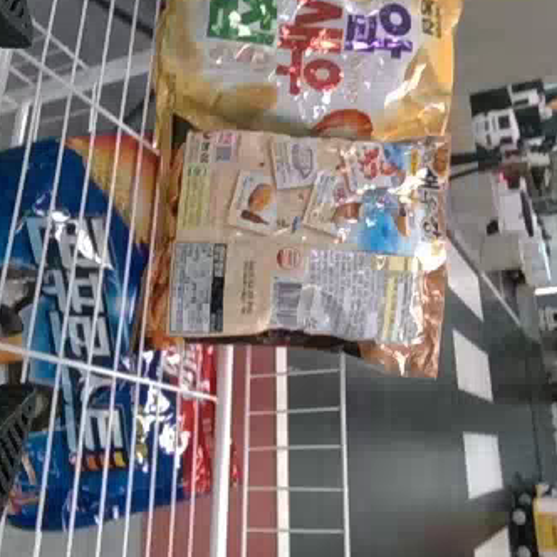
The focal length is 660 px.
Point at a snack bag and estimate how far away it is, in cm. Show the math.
Location: (311, 242)
Endpoints: (176, 231), (445, 258)
Size in pixels = sqrt((445 - 176)^2 + (258 - 231)^2) = 270 px
Physical size ≈ 18.7 cm
Depth = focal length * physical size / size in pixels = 660 * 18.7 / 270 = 45.7 cm
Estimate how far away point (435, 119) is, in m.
0.513
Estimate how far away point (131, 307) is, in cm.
45.8
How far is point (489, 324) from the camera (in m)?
6.905
